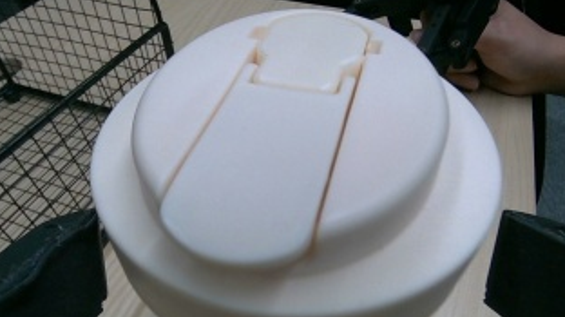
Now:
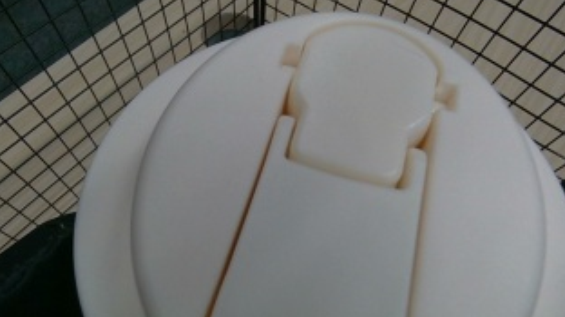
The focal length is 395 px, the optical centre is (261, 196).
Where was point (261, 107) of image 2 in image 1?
moved
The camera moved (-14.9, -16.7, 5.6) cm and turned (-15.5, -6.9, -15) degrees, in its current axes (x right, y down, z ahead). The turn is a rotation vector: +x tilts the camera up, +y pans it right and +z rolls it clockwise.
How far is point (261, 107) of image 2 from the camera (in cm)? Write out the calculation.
In image 1: it moved, so can't triangulate
Depth by eye ≈ 7.0 cm
